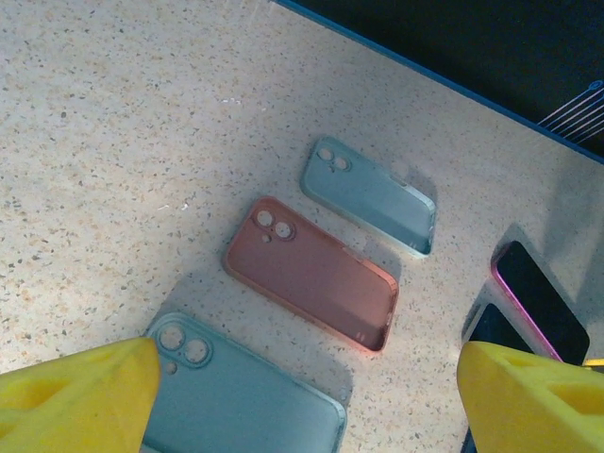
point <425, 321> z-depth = 33.7 cm.
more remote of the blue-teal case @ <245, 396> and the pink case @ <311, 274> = The pink case.
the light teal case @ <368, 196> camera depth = 36.5 cm.
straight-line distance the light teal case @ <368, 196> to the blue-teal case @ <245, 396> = 21.5 cm.
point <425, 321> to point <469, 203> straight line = 17.9 cm.
